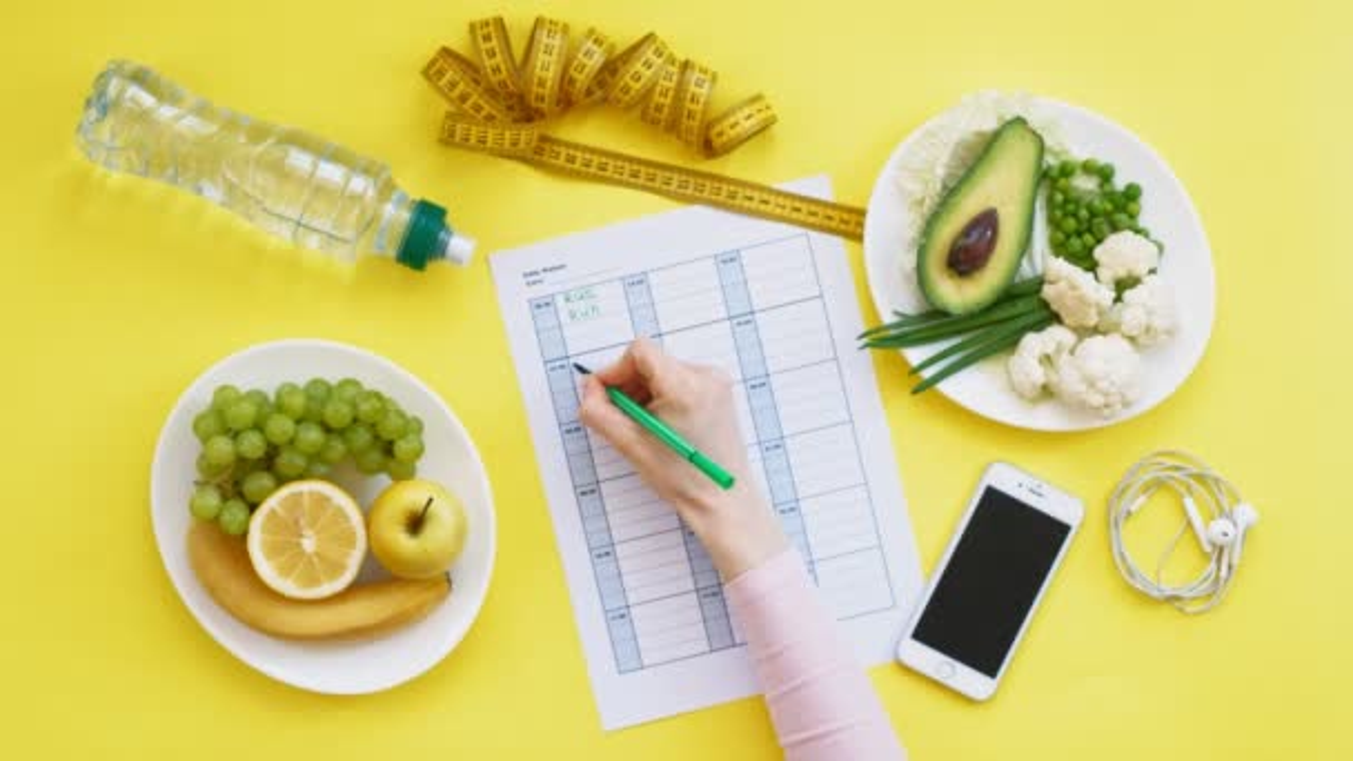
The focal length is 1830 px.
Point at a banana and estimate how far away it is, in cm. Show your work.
Location: (305, 615)
Endpoints: (194, 570), (421, 617)
Span in the image = √((421 − 194)² + (617 − 570)²) = 232 px
Physical span ≈ 13.5 cm
Depth = focal length × physical span / span in the image = 1830 × 13.5 / 232 = 106.5 cm
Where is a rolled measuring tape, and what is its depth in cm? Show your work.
Location: (615, 83)
Endpoints: (432, 56), (860, 212)
Span in the image = √((860 − 432)² + (212 − 56)²) = 456 px
Physical span ≈ 27.8 cm
Depth = focal length × physical span / span in the image = 1830 × 27.8 / 456 = 111.6 cm
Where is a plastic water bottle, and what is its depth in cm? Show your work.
Location: (263, 172)
Endpoints: (85, 105), (472, 252)
Span in the image = √((472 − 85)² + (252 − 105)²) = 414 px
Physical span ≈ 25.1 cm
Depth = focal length × physical span / span in the image = 1830 × 25.1 / 414 = 110.9 cm
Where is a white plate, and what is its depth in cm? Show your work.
Location: (432, 466)
Endpoints: (228, 359), (423, 670)
Span in the image = √((423 − 228)² + (670 − 359)²) = 367 px
Physical span ≈ 21.9 cm
Depth = focal length × physical span / span in the image = 1830 × 21.9 / 367 = 109.2 cm
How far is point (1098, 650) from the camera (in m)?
1.130
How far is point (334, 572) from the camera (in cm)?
104.8
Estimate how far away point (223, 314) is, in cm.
112.0
